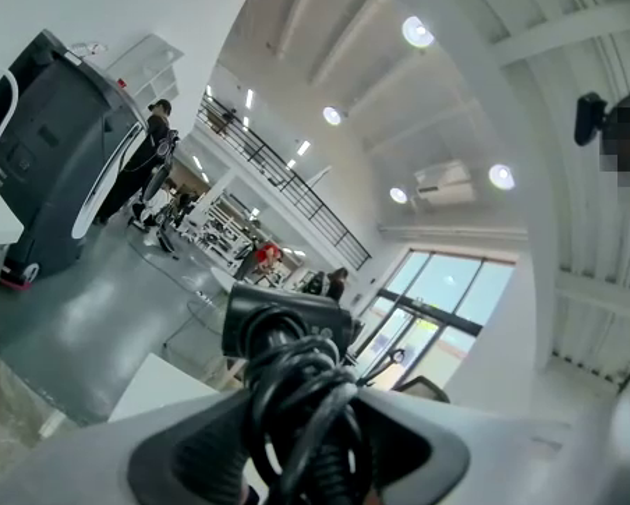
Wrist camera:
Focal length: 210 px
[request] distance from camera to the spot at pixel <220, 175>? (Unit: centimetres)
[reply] Approx. 567.5 cm
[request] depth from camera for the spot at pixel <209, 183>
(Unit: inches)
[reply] Approx. 226.2 in
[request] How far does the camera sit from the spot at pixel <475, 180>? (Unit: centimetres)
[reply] Approx. 427.5 cm
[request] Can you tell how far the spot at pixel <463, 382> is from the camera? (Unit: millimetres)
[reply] Approx. 2832 mm
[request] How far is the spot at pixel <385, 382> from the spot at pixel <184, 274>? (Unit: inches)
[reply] Approx. 185.5 in
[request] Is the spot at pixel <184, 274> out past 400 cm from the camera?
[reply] No
